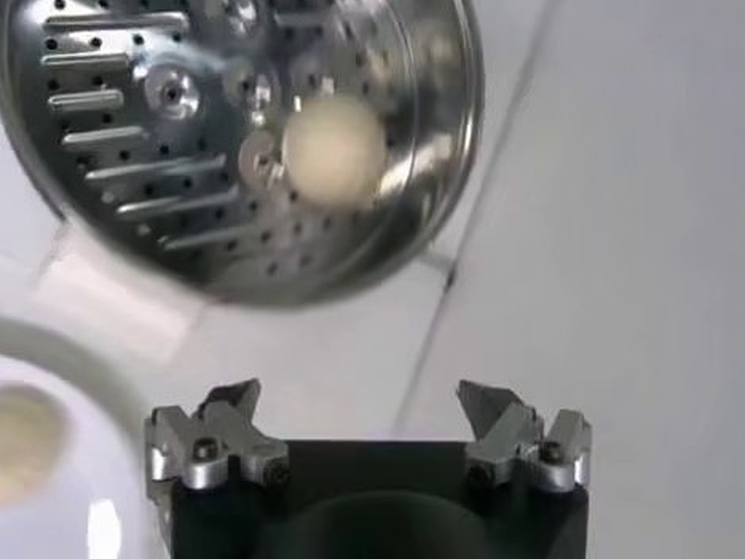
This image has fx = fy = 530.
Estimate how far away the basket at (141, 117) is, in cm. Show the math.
Real span ≈ 27.4 cm
Edges: (10, 139), (477, 139)
Span in pixels = 477 − 10 = 467 px
Distance from the camera = focal length × real span / span in pixels = 530 × 27.4 / 467 = 31.1 cm
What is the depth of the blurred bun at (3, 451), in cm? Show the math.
Real span ≈ 9.3 cm
Edges: (3, 387), (3, 505)
Span in pixels = 505 − 387 = 118 px
Distance from the camera = focal length × real span / span in pixels = 530 × 9.3 / 118 = 41.8 cm
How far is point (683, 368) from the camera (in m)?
0.782
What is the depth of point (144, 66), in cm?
32.8
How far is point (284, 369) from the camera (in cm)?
53.1
